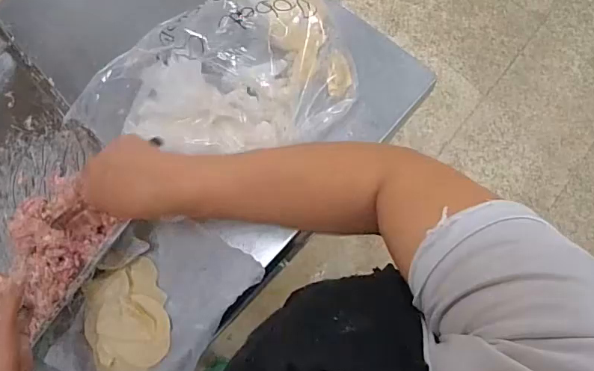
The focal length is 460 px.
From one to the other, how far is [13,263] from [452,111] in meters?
1.298

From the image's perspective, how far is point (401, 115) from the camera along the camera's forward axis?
0.577 m

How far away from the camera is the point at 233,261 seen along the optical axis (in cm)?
55.1

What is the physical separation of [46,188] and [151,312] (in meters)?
0.243

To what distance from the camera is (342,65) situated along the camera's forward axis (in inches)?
22.09

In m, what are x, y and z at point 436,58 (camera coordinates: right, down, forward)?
(0.465, -0.422, 1.450)

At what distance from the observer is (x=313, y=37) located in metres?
0.499

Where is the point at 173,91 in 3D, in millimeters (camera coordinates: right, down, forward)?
(-145, -110, 520)

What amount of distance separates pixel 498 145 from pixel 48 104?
1.279 m

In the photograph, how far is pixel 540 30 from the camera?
4.730 ft

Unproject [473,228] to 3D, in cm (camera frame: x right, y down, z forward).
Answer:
(10.3, 2.5, 25.5)

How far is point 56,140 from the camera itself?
60.4cm

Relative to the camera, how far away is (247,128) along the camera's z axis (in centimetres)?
52.2

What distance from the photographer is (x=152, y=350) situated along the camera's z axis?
51.9cm

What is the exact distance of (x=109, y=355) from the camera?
1.733ft
